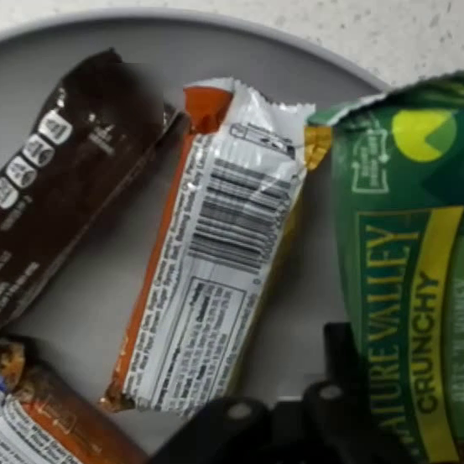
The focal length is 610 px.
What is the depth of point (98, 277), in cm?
22.1
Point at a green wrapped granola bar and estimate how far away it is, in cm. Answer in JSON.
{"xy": [425, 218], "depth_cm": 13.3}
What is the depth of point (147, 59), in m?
0.19
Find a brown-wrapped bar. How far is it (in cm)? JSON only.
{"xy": [35, 218], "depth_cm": 18.3}
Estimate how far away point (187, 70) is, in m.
0.19
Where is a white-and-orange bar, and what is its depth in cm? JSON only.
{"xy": [228, 252], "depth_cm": 19.0}
